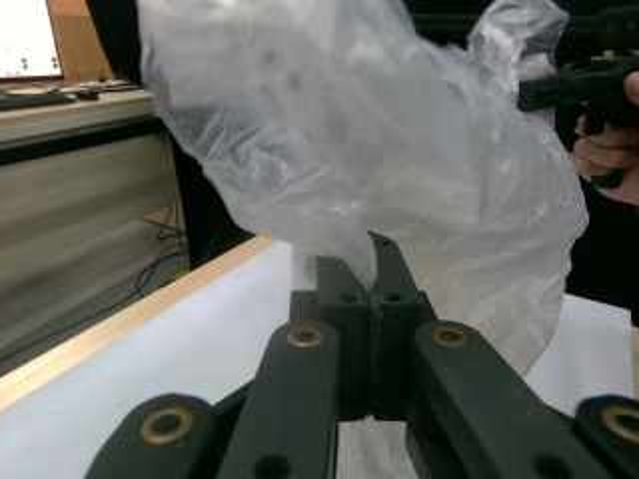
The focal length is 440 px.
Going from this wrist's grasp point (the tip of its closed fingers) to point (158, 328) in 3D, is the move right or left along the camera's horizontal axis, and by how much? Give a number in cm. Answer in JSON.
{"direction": "left", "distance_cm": 19.8}

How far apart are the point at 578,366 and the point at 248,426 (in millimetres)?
518

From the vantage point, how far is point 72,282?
6.100 ft

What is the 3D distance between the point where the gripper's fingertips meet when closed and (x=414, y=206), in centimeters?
3.3

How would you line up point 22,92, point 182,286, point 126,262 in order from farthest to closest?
point 126,262 > point 22,92 > point 182,286

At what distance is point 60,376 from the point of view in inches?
17.24

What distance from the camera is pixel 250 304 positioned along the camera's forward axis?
0.555 metres

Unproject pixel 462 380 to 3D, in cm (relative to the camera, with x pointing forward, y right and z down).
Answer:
(6.2, 2.0, 2.0)

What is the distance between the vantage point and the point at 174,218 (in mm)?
2277

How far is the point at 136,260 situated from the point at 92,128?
1021 millimetres

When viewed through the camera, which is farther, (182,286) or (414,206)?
(182,286)

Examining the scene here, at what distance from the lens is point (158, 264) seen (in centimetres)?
205.1

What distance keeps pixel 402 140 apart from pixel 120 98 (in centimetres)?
181.1

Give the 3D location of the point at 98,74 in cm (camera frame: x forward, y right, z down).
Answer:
(211.1, -109.3, -81.5)

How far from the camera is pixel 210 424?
0.056m

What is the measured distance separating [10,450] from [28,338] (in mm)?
1430

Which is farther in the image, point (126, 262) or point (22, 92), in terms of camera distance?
point (126, 262)

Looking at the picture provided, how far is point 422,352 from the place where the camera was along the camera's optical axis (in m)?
0.069

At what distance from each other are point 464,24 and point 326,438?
1465 millimetres

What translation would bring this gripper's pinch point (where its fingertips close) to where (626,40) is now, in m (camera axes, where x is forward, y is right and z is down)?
(0.230, 0.234, -0.165)

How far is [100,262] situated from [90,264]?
4.5 cm

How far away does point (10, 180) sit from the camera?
138.4 centimetres

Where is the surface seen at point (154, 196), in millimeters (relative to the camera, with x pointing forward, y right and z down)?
(1938, -744, -193)

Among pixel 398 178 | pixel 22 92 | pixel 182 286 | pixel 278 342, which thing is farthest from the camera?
pixel 22 92

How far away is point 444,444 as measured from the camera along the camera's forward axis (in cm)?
6.8

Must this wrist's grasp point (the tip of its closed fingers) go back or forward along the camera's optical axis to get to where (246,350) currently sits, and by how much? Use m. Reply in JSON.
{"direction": "forward", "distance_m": 0.365}

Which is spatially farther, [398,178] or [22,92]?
[22,92]
